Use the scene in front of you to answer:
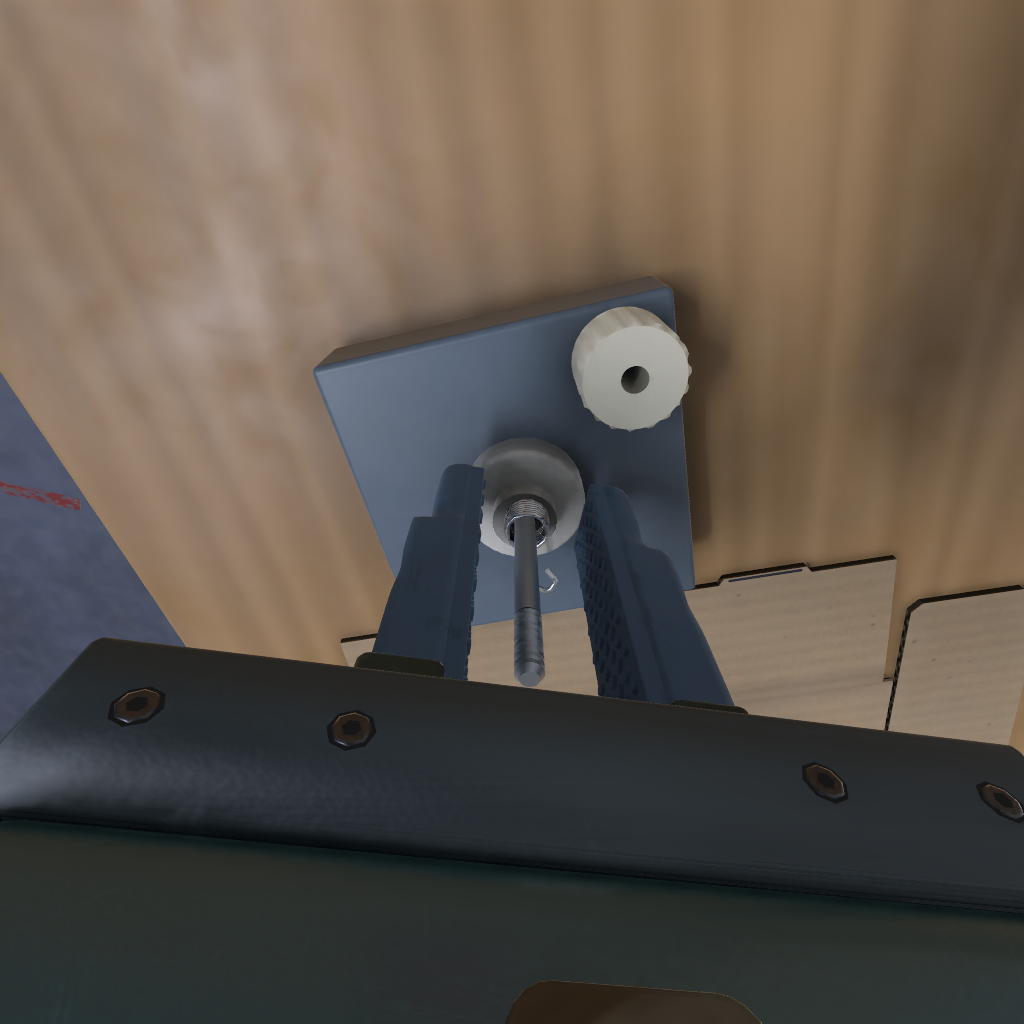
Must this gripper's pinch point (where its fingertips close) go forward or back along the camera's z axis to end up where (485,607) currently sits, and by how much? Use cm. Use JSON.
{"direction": "forward", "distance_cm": 4.5}

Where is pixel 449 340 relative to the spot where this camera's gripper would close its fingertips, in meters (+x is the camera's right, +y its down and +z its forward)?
(-0.022, -0.045, 0.000)

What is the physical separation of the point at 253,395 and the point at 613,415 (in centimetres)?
12.1

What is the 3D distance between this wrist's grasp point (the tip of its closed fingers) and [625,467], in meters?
0.036

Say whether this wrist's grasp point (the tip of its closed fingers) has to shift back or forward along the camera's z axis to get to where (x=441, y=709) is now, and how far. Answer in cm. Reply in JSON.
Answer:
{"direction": "back", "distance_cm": 9.1}

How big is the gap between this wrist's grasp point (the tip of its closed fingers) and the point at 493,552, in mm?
38

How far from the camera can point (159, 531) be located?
21.3 cm

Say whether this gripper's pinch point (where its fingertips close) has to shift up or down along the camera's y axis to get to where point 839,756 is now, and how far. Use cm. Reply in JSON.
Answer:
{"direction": "down", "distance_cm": 2.9}

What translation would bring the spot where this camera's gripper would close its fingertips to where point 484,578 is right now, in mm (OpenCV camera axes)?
(-14, 24, 39)

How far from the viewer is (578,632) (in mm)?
233

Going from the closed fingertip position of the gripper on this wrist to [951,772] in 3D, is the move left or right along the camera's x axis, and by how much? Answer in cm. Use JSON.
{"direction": "right", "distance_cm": 4.5}

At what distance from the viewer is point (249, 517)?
0.210 meters

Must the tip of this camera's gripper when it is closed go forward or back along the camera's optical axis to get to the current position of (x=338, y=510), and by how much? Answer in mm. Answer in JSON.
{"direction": "forward", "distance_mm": 56}

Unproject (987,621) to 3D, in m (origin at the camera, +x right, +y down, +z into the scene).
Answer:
(0.192, 0.044, 0.230)

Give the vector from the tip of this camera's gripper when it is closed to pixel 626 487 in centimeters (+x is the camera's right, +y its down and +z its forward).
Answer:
(3.0, -0.6, 2.2)

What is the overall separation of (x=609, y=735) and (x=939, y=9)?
7.48 inches

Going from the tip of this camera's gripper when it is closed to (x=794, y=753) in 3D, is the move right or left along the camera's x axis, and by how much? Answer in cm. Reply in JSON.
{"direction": "right", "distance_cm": 2.7}

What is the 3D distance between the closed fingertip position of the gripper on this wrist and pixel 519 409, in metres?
0.030

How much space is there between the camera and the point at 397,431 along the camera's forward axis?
16.5 centimetres

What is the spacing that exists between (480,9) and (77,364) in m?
0.158
